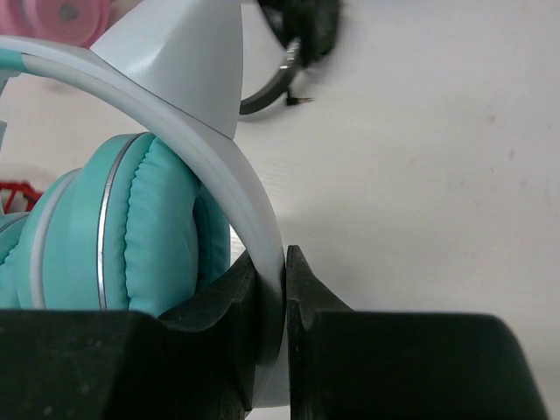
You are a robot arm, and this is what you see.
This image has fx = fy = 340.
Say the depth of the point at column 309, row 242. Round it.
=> roughly 0.31 meters
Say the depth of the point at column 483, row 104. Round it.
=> roughly 0.32 meters
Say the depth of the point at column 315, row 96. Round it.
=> roughly 0.34 meters
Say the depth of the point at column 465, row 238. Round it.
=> roughly 0.30 meters
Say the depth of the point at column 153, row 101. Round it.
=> roughly 0.09 meters
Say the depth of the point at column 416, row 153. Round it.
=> roughly 0.32 meters
